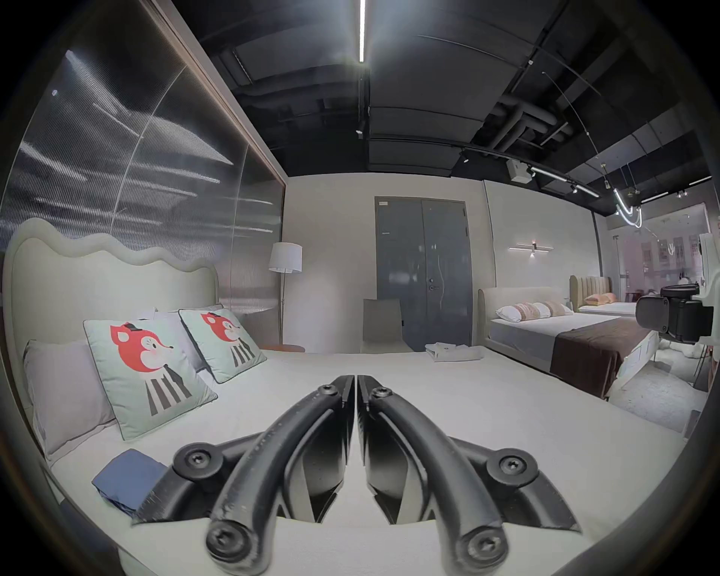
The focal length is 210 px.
the spot at (243, 274) depth (from camera) (m) = 1.96
the spot at (517, 341)-the spot at (204, 268) closer to camera = spot at (204, 268)
camera depth of the spot at (436, 185) (m) = 3.00
nearer of the spot at (500, 274) and the spot at (342, 363) = spot at (342, 363)
lens-to-spot at (363, 265) distance (m) = 2.95
